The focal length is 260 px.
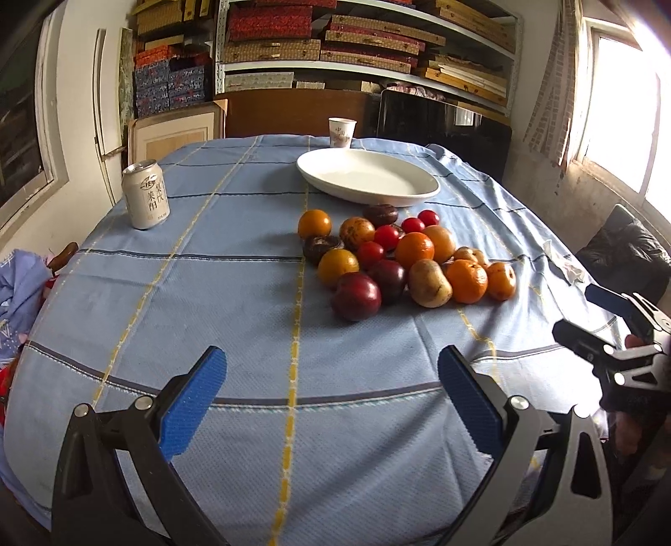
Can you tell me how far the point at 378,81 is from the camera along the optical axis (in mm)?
1251

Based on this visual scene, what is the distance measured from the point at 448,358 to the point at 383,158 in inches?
20.54

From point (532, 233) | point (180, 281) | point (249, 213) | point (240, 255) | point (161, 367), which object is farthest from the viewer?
point (532, 233)

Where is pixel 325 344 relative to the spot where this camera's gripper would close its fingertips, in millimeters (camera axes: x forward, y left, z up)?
(64, 5, -17)

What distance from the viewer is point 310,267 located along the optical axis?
0.27m

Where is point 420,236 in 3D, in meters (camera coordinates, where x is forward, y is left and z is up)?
(0.258, -0.093, 0.043)

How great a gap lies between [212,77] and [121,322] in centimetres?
155.9

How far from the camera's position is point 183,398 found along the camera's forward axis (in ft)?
0.23

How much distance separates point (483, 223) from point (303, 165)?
0.34m

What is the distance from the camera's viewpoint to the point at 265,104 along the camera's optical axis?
1174mm

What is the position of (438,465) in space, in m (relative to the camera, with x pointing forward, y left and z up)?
(0.110, -0.061, -0.108)

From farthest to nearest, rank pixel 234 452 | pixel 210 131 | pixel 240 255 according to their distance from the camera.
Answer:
pixel 210 131 > pixel 240 255 > pixel 234 452

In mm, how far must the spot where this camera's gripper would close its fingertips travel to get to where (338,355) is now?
60

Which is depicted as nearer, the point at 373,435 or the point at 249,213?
the point at 373,435

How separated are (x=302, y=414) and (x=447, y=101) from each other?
6.149 ft

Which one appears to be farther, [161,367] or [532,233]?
[532,233]

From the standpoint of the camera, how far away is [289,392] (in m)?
0.16

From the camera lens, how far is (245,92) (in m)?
1.11

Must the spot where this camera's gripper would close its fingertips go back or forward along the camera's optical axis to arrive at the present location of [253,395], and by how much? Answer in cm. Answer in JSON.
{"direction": "forward", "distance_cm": 2.2}

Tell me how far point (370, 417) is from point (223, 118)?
59.50 inches

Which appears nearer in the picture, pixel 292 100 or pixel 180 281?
pixel 180 281

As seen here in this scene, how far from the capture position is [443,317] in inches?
8.92

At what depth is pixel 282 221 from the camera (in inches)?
13.11

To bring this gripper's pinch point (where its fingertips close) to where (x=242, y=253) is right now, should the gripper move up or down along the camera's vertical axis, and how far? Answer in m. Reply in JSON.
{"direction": "up", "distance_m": 0.062}

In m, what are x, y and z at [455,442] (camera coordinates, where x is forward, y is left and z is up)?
(0.120, -0.076, -0.101)

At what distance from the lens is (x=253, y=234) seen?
1.008ft

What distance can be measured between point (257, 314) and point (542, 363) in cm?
27.4
